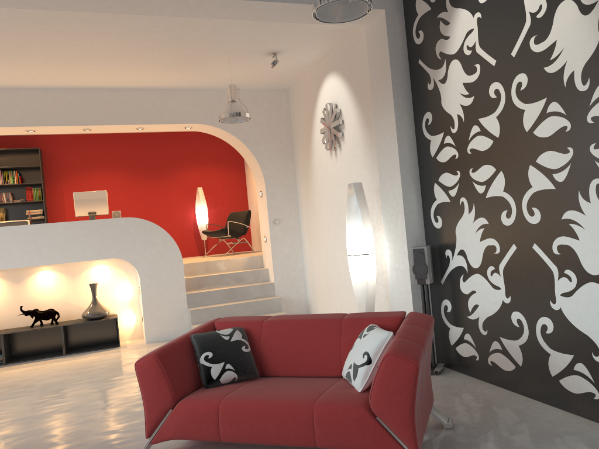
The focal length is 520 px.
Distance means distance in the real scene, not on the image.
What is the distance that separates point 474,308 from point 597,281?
3.99 feet

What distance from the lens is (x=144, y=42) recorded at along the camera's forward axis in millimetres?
5531

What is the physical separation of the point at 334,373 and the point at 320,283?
3887 millimetres

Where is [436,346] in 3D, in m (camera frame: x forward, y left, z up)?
(4.80, -1.26, -1.13)

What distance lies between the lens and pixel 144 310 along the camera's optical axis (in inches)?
279

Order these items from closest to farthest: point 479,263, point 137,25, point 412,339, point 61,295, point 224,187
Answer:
point 412,339 → point 479,263 → point 137,25 → point 61,295 → point 224,187

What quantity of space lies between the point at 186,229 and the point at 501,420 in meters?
7.84

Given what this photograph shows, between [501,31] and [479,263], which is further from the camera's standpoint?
[479,263]

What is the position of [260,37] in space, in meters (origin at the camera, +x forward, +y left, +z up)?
(5.69, 0.43, 2.06)

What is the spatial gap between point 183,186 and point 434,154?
6.72 metres

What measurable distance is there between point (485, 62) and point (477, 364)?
7.85 ft

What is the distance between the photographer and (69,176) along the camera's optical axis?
9.60m

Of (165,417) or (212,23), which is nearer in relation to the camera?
(165,417)

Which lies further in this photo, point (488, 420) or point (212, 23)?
point (212, 23)

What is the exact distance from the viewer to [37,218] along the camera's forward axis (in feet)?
29.8

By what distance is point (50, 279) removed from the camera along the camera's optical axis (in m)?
7.11

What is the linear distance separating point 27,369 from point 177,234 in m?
4.43

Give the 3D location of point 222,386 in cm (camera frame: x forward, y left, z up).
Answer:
(339, 50, -106)

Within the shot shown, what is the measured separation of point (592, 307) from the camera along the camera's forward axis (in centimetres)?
318

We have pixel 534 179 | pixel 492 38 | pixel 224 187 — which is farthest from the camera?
pixel 224 187

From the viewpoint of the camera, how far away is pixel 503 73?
371 cm

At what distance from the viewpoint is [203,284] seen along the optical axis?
762cm

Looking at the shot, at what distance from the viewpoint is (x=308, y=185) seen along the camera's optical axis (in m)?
7.46
